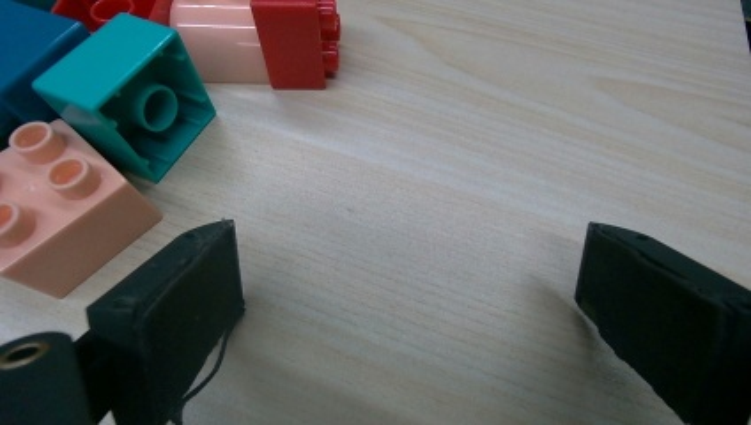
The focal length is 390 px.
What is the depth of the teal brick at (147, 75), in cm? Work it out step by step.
Physical size: about 3.7 cm
Opposite edges: (88, 139), (181, 40)
Apparent size = sqrt((181 - 88)^2 + (139 - 40)^2) = 136 px
Depth = focal length * physical size / apparent size = 390 * 3.7 / 136 = 10.6 cm
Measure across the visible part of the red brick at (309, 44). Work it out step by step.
Physical size: about 2.5 cm
Opposite edges: (263, 44), (337, 44)
Apparent size = 337 - 263 = 74 px
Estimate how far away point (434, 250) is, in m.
0.109
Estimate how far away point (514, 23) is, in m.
0.158
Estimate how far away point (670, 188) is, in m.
0.120
